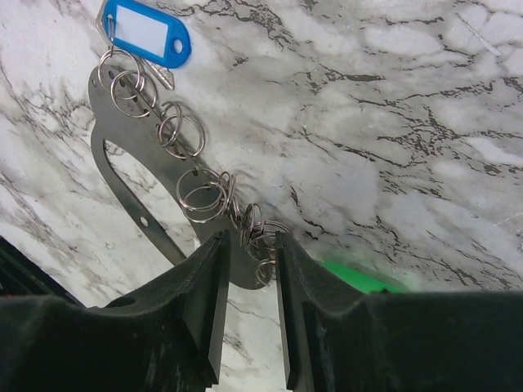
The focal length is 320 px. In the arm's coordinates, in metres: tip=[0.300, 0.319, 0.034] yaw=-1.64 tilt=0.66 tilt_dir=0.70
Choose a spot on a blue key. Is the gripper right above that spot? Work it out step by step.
Blue key: at (147, 32)
Where the gripper would land: (269, 224)
Gap right in the picture ≈ -0.059 m
Gap up in the picture ≈ 0.089 m
Picture right, in the arm's axes = (cos(yaw), sin(yaw)) = (cos(-1.64), sin(-1.64)) = (-0.069, -0.998)
Picture up, in the arm's axes = (-sin(yaw), cos(yaw)) = (0.998, -0.069)
Move = gap right × picture right + gap up × picture up = -0.059 × (-0.069, -0.998) + 0.089 × (0.998, -0.069) = (0.093, 0.053) m
New position = tip + move = (0.300, 0.319) + (0.093, 0.053) = (0.393, 0.372) m
Distance to move = √(0.093² + 0.053²) = 0.107 m
Lined up (within 0.02 m)? 0.107 ≥ 0.02, so no
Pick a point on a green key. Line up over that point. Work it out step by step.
Green key: at (357, 279)
Where the gripper would land: (269, 224)
Gap right in the picture ≈ 0.047 m
Gap up in the picture ≈ -0.015 m
Picture right, in the arm's axes = (cos(yaw), sin(yaw)) = (cos(-1.64), sin(-1.64)) = (-0.069, -0.998)
Picture up, in the arm's axes = (-sin(yaw), cos(yaw)) = (0.998, -0.069)
Move = gap right × picture right + gap up × picture up = 0.047 × (-0.069, -0.998) + (-0.015) × (0.998, -0.069) = (-0.018, -0.046) m
New position = tip + move = (0.300, 0.319) + (-0.018, -0.046) = (0.282, 0.273) m
Distance to move = √((-0.018)² + (-0.046)²) = 0.049 m
Lined up already (within 0.02 m)? 0.049 ≥ 0.02, so no
